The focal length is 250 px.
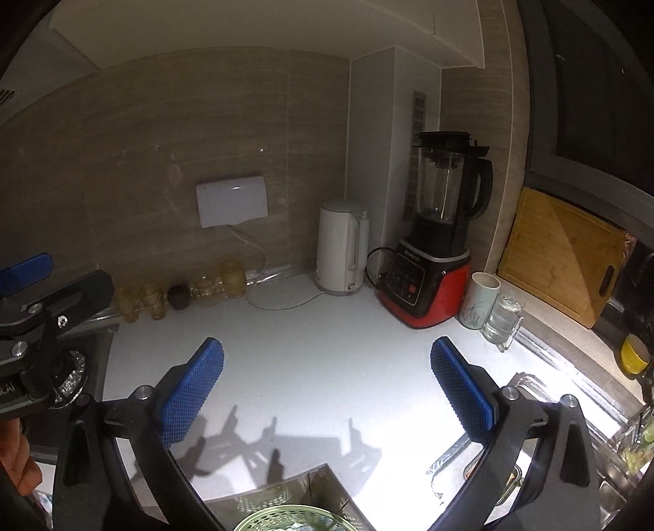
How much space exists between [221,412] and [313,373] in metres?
0.203

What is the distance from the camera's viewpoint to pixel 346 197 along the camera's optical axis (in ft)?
2.670

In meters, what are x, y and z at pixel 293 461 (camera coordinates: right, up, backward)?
(-0.052, -0.306, -0.312)

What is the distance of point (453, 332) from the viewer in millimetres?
592

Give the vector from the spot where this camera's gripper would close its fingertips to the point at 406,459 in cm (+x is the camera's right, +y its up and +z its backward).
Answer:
(13.0, -27.7, -18.1)

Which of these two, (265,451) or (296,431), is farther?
(296,431)

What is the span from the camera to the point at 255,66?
498 mm

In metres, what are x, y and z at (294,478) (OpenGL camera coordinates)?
(-0.049, -0.321, -0.285)

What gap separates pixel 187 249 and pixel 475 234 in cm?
81.8

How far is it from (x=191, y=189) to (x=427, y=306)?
0.673m

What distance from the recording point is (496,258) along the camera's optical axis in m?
0.645

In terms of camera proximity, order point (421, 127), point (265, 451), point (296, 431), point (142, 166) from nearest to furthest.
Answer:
point (265, 451)
point (296, 431)
point (142, 166)
point (421, 127)

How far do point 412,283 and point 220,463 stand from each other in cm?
56.3

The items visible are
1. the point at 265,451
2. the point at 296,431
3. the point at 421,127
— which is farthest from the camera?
the point at 421,127

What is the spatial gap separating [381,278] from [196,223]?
0.568 metres

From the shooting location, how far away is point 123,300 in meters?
0.532

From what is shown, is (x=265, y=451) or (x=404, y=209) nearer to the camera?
(x=265, y=451)

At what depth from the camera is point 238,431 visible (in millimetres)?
351

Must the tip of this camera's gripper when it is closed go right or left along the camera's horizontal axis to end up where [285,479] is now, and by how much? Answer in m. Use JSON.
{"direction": "left", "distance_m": 0.063}

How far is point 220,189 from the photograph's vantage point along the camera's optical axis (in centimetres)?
58.5

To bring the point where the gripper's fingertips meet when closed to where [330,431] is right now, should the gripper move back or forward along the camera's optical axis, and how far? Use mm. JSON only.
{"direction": "forward", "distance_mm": 238}

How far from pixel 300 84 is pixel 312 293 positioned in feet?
2.051

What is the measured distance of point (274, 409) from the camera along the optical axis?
1.315ft

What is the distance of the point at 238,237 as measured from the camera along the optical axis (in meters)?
0.702

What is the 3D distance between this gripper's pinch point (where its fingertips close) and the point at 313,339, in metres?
0.466

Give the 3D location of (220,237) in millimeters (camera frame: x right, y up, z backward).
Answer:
(-302, 90, -673)

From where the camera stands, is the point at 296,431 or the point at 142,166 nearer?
the point at 296,431
